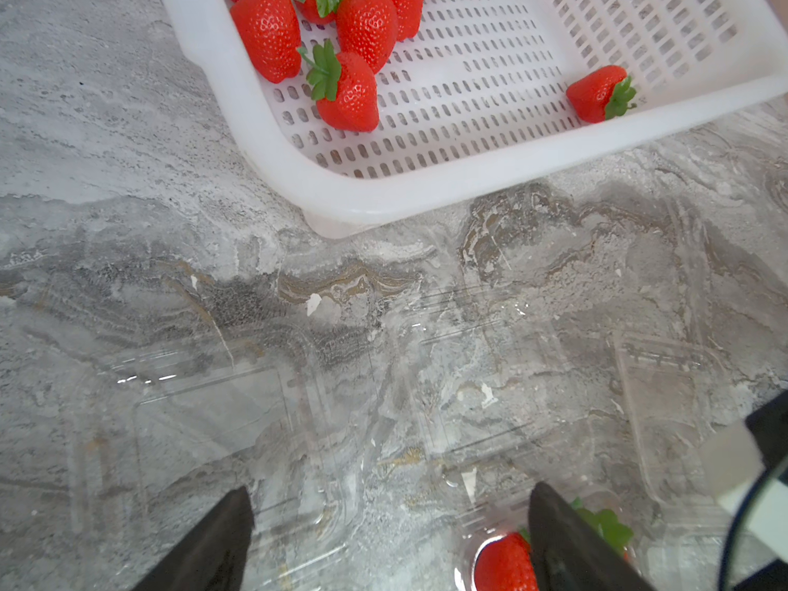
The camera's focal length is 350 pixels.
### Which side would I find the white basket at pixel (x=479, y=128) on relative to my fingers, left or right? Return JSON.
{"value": "right"}

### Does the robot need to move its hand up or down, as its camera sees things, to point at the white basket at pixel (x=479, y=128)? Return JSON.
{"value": "up"}

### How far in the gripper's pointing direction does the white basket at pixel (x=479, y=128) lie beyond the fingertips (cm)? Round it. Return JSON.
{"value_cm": 22}

